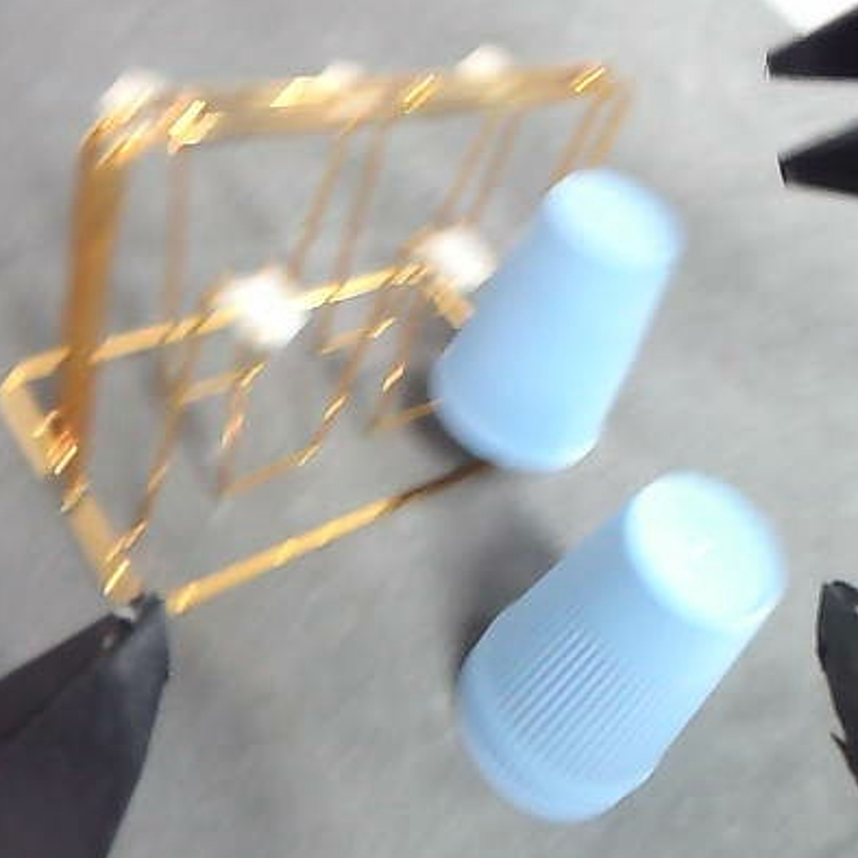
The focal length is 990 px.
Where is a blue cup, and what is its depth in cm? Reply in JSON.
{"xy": [582, 682], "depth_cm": 32.0}
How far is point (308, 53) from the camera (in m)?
0.667
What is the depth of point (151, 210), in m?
0.517
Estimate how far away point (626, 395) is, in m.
0.564
